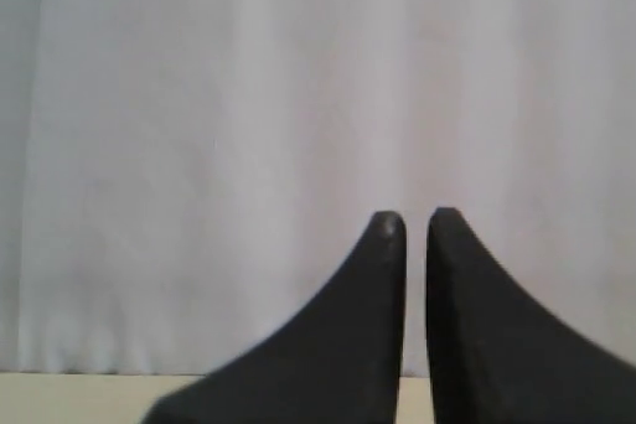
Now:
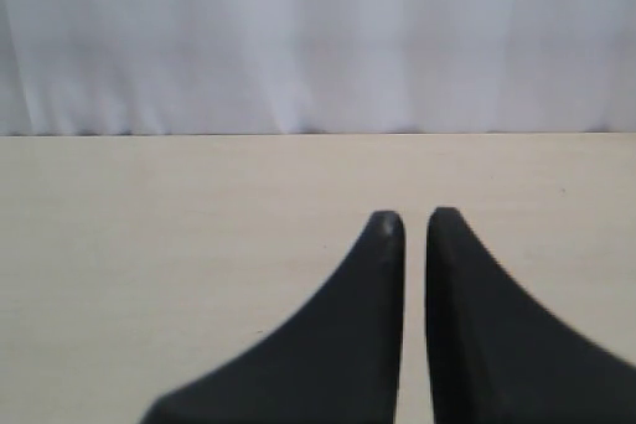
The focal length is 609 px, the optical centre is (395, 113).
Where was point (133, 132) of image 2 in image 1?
[119, 370]
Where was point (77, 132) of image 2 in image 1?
[62, 369]
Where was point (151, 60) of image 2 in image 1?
[149, 295]
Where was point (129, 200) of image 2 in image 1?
out of view
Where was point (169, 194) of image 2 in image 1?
out of view
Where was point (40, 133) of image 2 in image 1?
[25, 369]
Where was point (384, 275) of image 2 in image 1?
on the gripper
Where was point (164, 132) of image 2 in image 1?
[150, 371]
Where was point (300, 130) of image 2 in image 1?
hidden
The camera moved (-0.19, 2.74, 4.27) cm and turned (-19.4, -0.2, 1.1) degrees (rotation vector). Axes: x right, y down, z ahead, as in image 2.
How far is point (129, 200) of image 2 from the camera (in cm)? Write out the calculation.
Match in image 1: out of view, so can't triangulate
Estimated depth: about 57.9 cm
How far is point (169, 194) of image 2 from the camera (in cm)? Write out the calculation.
Match in image 1: out of view, so can't triangulate
Estimated depth: about 59.2 cm
